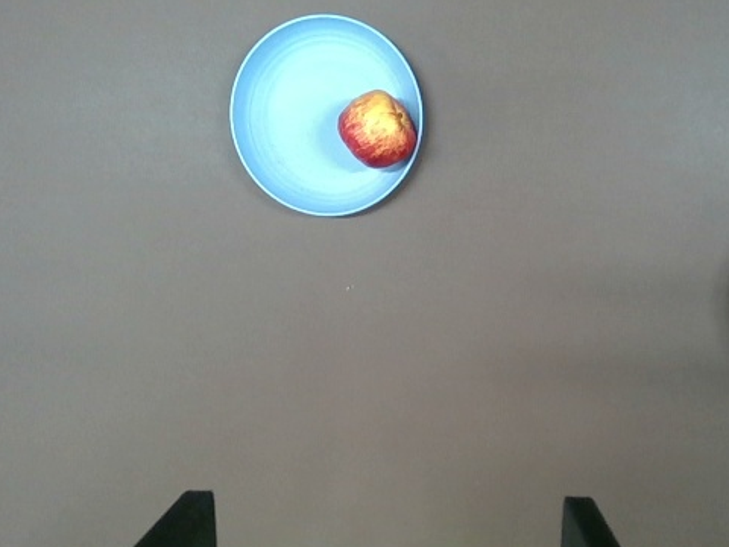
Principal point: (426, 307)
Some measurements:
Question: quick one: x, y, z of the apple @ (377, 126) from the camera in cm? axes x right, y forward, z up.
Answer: (-4.7, 55.3, 17.0)

